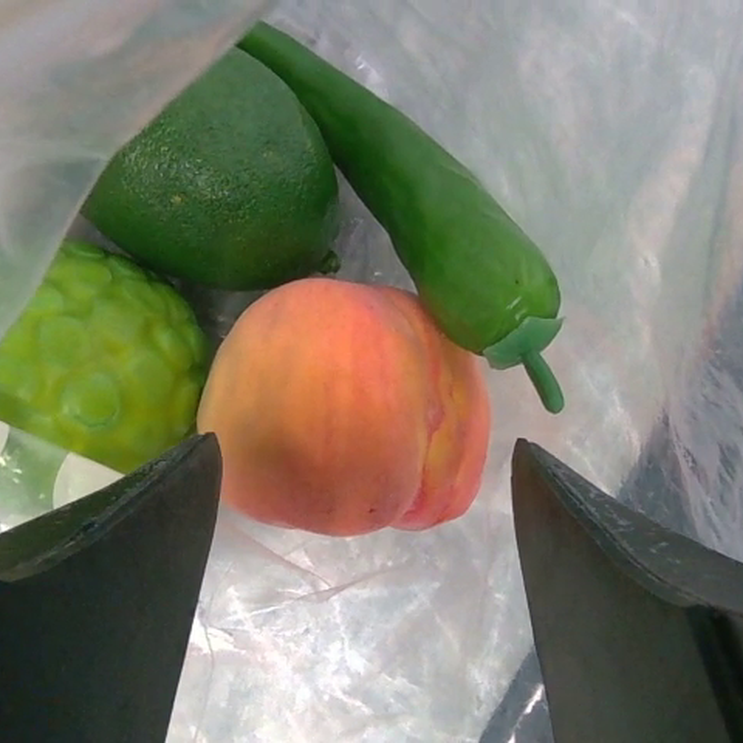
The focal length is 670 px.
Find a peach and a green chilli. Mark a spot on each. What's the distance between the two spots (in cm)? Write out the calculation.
Peach: at (342, 412), depth ~ 15.4 cm
Green chilli: at (437, 231), depth ~ 16.7 cm
Difference across the image ~ 5.0 cm
Depth difference = 16.7 - 15.4 = 1.3 cm
Distance = sqrt(difference across the image**2 + depth difference**2) = sqrt(5.0**2 + 1.3**2) = 5.2 cm
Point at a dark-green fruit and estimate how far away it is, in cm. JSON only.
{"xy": [220, 177], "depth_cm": 17.9}
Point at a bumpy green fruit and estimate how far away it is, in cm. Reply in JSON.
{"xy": [93, 356], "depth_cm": 17.1}
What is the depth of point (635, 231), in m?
0.274
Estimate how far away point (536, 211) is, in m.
0.261
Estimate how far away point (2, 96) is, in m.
0.200
